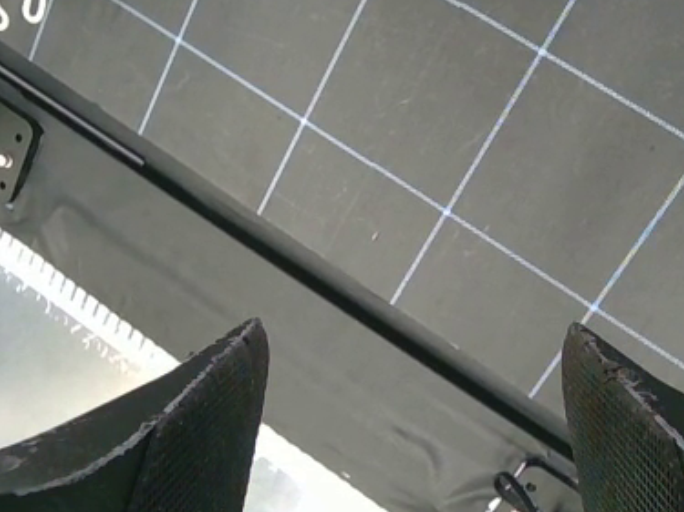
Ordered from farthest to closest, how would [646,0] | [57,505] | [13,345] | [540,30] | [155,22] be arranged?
[13,345] → [155,22] → [540,30] → [646,0] → [57,505]

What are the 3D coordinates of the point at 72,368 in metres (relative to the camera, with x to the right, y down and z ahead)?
(-0.204, 0.086, 0.571)

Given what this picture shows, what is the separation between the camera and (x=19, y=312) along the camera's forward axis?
582mm

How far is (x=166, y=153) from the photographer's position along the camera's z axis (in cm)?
50.5

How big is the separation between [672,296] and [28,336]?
47.3cm

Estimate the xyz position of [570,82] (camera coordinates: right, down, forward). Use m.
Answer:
(0.128, -0.097, 0.387)

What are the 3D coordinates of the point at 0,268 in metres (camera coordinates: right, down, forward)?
(-0.261, 0.010, 0.581)

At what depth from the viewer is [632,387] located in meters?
0.102

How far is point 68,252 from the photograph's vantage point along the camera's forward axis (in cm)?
55.2

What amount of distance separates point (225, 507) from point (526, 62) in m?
0.336

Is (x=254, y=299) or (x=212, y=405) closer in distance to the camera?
(x=212, y=405)

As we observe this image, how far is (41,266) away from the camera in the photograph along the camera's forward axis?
0.565 m

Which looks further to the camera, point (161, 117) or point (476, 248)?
point (161, 117)

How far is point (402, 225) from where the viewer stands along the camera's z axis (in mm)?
444

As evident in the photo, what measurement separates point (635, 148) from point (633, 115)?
1.8cm

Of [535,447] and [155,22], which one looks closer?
[535,447]

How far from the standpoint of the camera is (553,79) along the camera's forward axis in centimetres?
39.0

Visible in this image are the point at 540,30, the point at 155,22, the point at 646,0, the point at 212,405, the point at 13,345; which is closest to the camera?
the point at 212,405

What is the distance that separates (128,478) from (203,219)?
42.5 cm

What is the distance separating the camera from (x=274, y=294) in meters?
0.487

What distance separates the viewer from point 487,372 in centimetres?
44.0

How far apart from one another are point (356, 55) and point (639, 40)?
0.165 m

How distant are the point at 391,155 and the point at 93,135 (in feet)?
0.737
